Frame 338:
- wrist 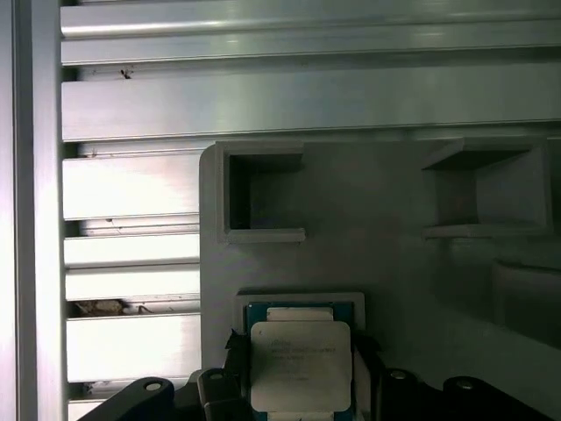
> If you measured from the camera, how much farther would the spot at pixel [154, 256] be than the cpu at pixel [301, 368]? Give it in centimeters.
2.7
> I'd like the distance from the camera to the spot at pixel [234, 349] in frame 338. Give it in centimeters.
13.8
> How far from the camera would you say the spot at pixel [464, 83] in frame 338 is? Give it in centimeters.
17.8
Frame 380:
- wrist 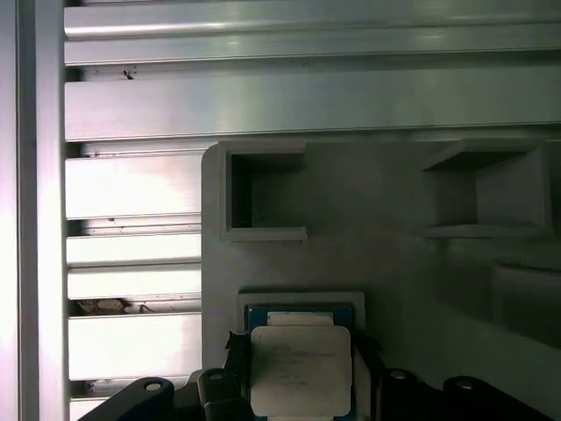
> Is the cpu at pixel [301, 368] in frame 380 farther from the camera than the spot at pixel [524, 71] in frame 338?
No
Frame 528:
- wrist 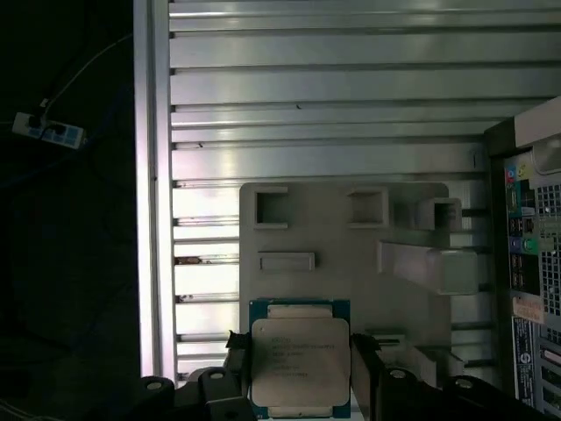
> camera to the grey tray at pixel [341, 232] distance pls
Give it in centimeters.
35.6
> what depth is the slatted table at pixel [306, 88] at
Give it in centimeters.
36.8
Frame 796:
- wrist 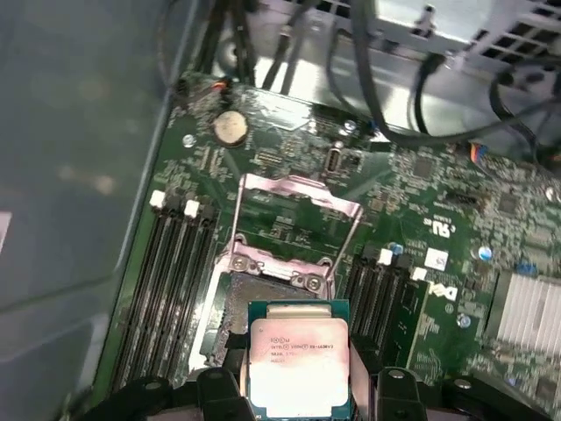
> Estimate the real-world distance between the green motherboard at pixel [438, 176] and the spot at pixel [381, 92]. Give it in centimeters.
6.8
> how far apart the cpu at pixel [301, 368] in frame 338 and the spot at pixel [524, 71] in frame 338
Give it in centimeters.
18.6
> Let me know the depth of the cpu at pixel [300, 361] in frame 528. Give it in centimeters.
15.0
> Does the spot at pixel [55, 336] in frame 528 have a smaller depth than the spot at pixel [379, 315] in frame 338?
No
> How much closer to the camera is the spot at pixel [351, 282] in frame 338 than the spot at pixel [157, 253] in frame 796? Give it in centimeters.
4.9
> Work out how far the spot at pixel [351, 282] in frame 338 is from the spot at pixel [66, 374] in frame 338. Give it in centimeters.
14.7
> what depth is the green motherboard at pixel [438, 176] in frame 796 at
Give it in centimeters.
22.0
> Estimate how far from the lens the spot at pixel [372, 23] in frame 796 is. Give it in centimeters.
14.3
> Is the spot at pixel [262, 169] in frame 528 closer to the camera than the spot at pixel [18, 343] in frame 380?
No
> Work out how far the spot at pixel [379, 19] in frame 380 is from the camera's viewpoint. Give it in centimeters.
18.1
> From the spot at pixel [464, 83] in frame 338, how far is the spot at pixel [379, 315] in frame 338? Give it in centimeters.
12.6
